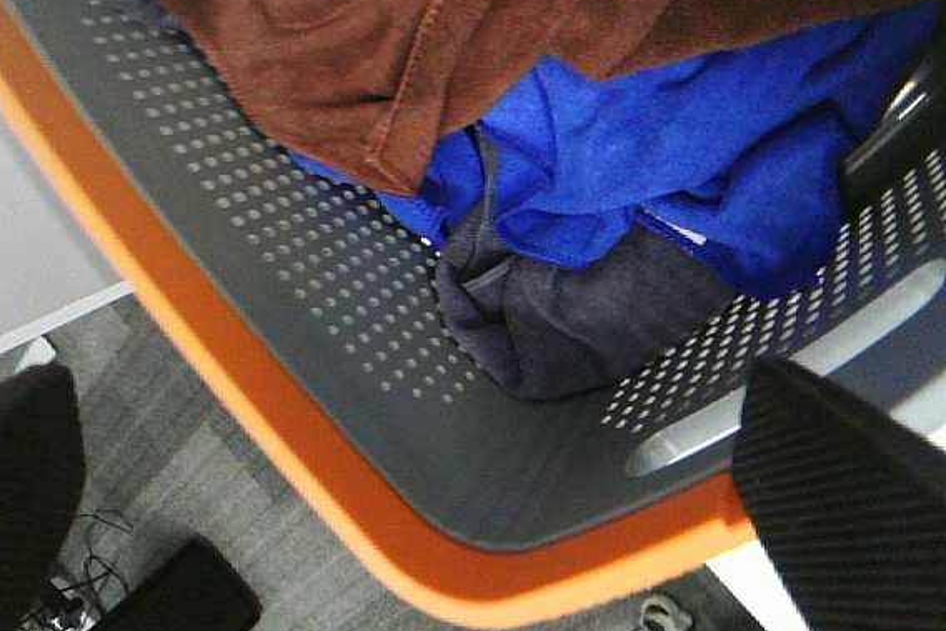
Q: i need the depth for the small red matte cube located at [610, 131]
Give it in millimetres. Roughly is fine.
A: small red matte cube not visible
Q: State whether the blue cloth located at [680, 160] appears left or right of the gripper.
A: right
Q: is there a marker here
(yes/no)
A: no
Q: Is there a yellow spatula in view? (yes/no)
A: no
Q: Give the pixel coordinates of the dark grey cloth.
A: [580, 317]
